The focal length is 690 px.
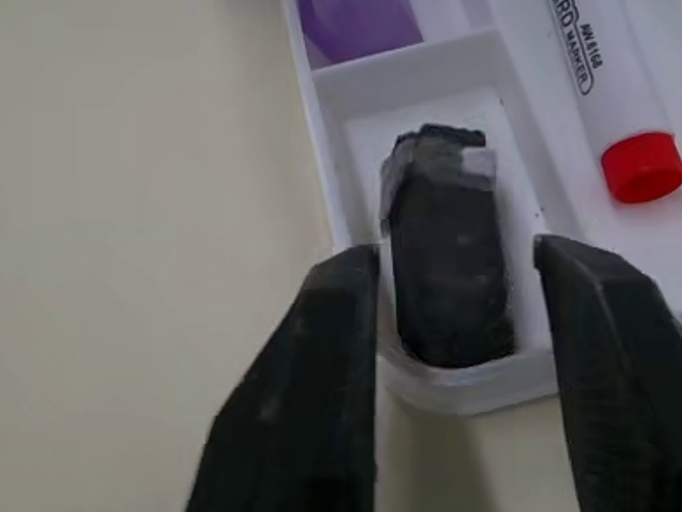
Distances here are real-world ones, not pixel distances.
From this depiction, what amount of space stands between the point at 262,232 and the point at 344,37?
0.139 ft

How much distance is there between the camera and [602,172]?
0.417 ft

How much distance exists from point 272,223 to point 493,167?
0.156 ft

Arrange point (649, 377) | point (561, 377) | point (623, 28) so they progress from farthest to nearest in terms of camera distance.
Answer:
point (623, 28) → point (561, 377) → point (649, 377)

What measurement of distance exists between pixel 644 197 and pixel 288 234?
2.66 inches

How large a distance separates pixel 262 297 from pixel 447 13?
0.248 ft

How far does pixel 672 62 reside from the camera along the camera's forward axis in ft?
0.453

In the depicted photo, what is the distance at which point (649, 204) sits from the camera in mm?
124

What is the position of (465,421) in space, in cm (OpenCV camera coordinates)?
(2.1, 2.7, 11.5)

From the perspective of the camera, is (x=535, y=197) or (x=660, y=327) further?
(x=535, y=197)

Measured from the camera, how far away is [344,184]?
13.5cm

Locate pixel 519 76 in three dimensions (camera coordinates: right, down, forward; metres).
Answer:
(0.037, -0.037, 0.138)

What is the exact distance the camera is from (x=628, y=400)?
0.067m

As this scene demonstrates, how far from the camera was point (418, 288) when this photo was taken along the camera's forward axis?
0.353 ft

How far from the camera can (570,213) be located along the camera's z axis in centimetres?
12.6

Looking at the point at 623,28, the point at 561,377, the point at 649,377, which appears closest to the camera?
the point at 649,377

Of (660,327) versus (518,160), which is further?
(518,160)

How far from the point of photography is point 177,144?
0.151 metres

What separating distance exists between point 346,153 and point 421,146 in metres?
0.026

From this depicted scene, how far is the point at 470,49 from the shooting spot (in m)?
0.137

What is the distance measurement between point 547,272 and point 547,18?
75mm

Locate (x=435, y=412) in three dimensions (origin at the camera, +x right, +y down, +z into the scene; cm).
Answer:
(1.6, 2.6, 11.5)

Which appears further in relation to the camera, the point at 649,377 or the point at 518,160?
the point at 518,160
